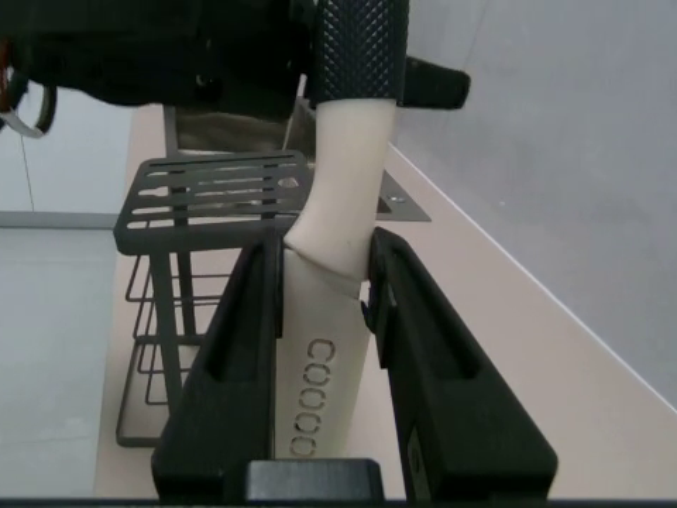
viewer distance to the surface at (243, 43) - 15.5 cm
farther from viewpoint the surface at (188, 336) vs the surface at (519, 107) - the surface at (519, 107)
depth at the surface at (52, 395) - 117.7 cm
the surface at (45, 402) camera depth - 115.5 cm
